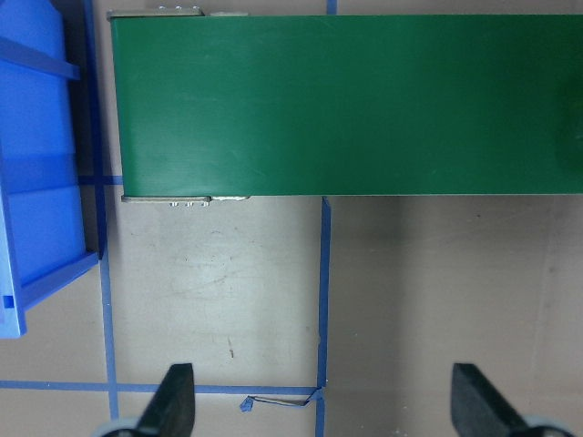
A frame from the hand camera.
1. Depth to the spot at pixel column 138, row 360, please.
roughly 47.7 centimeters
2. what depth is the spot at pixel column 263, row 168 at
roughly 36.8 centimeters
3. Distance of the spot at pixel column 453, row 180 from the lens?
roughly 36.8 centimeters
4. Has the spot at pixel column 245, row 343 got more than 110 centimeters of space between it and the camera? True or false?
false
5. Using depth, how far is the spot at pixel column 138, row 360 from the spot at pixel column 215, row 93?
roughly 31.1 centimeters
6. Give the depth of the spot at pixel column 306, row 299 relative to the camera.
roughly 46.2 centimeters
